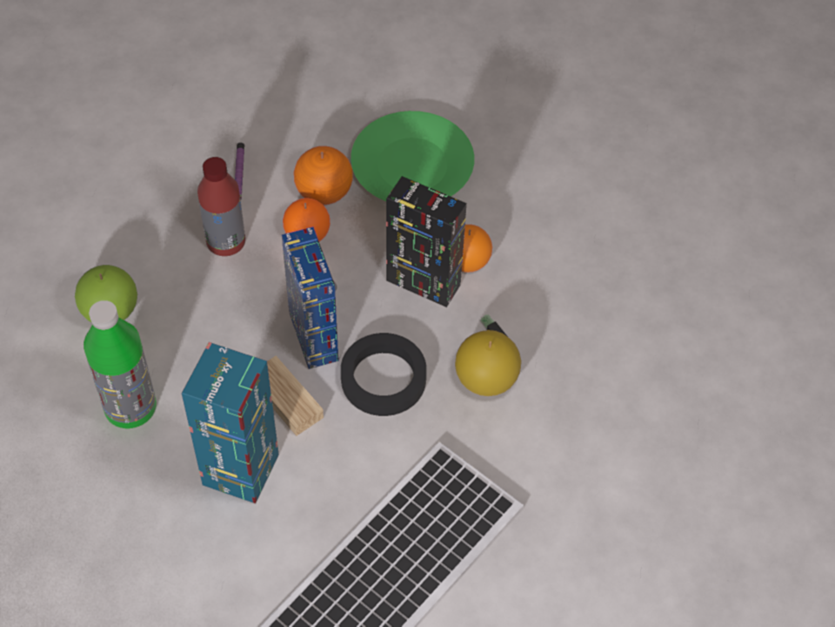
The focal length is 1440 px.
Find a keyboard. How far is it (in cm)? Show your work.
Location: (404, 549)
Endpoints: (354, 529), (433, 606)
Apparent size = √((433 − 354)² + (606 − 529)²) = 110 px
Real size ≈ 13.0 cm
Distance = focal length × real size ÷ apparent size = 1440 × 13.0 ÷ 110 = 170.2 cm
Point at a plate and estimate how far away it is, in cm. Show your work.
Location: (412, 153)
Endpoints: (350, 158), (472, 150)
Apparent size = √((472 − 350)² + (158 − 150)²) = 122 px
Real size ≈ 16.8 cm
Distance = focal length × real size ÷ apparent size = 1440 × 16.8 ÷ 122 = 198.3 cm
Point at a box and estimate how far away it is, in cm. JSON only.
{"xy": [310, 297], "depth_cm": 168.3}
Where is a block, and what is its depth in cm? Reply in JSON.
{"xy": [291, 399], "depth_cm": 176.2}
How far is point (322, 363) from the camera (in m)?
1.810
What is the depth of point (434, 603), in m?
1.628
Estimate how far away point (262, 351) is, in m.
1.825
